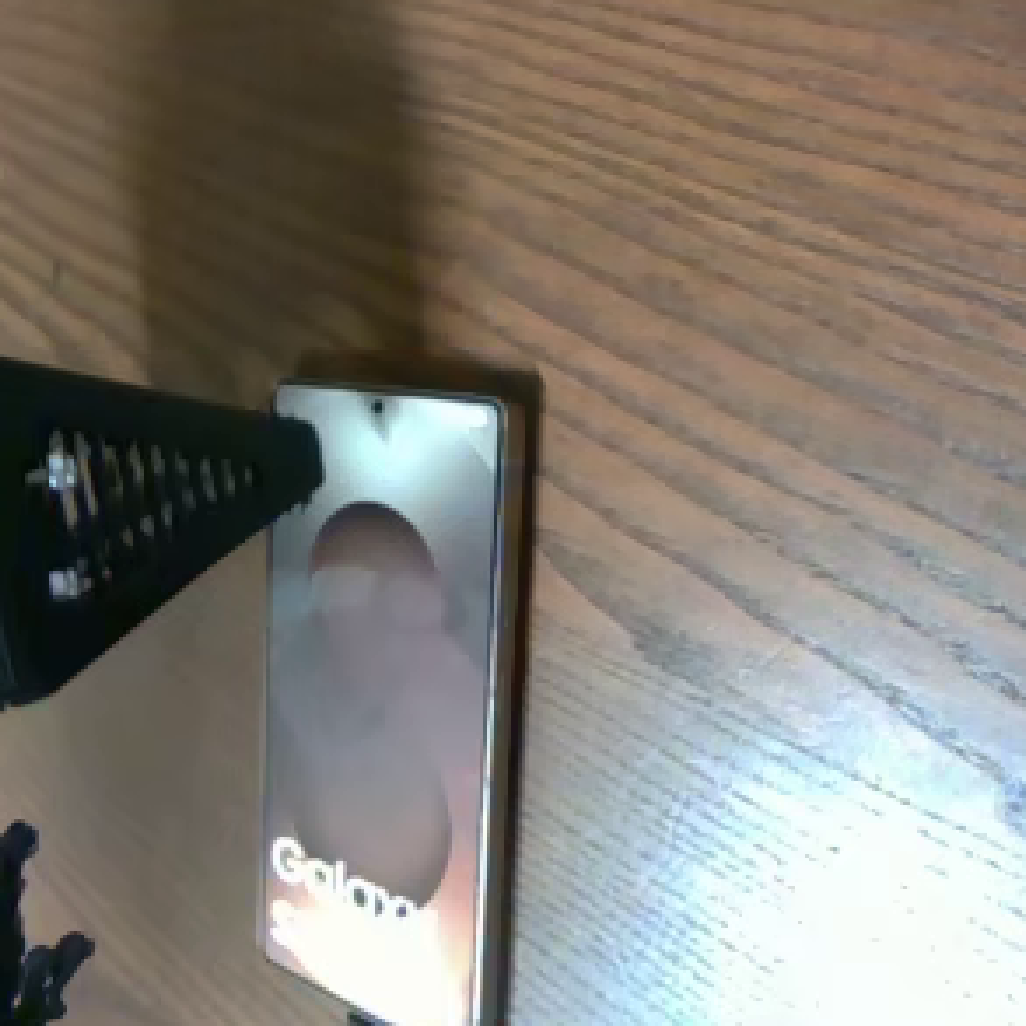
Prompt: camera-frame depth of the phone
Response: 27.6 cm

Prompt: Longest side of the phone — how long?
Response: 16.2 cm

